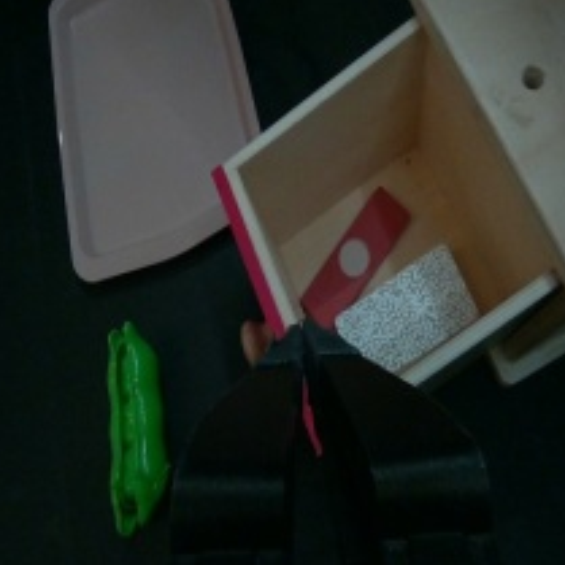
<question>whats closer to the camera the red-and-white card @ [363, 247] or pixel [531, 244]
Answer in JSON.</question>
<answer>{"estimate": "pixel [531, 244]"}</answer>
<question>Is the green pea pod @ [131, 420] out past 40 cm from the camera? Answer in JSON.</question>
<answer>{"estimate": false}</answer>
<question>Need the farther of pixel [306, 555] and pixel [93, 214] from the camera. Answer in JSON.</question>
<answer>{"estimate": "pixel [93, 214]"}</answer>
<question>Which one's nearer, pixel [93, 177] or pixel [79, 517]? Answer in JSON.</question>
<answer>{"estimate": "pixel [79, 517]"}</answer>
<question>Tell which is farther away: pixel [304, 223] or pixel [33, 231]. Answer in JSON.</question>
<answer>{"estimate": "pixel [33, 231]"}</answer>
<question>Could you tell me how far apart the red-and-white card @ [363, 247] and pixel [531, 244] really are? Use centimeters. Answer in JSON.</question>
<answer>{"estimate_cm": 10.3}</answer>
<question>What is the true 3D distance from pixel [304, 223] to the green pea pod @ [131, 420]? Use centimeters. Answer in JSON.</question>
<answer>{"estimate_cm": 13.9}</answer>
